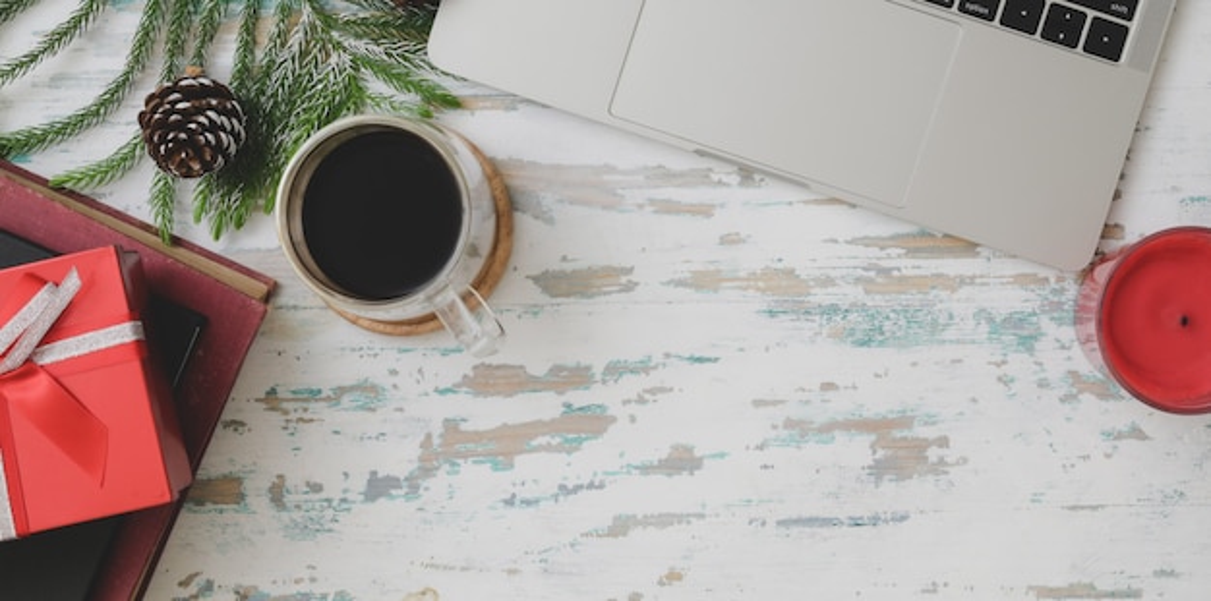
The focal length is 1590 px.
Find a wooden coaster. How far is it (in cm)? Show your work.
Pixel: (484, 275)
Edges: (399, 335), (511, 201)
Size in the image = sqrt((511 - 399)^2 + (335 - 201)^2) = 175 px
True size: about 7.9 cm
Distance = focal length * true size / size in the image = 1590 * 7.9 / 175 = 71.8 cm
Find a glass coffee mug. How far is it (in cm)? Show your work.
Pixel: (393, 225)
Edges: (308, 140), (502, 335)
Size in the image = sqrt((502 - 308)^2 + (335 - 140)^2) = 275 px
True size: about 11.6 cm
Distance = focal length * true size / size in the image = 1590 * 11.6 / 275 = 67.1 cm
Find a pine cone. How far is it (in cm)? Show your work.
Pixel: (192, 126)
Edges: (147, 149), (236, 101)
Size in the image = sqrt((236 - 147)^2 + (149 - 101)^2) = 101 px
True size: about 4.4 cm
Distance = focal length * true size / size in the image = 1590 * 4.4 / 101 = 69.3 cm
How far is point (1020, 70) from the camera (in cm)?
68.9
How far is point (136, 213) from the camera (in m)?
0.732
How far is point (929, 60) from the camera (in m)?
0.693
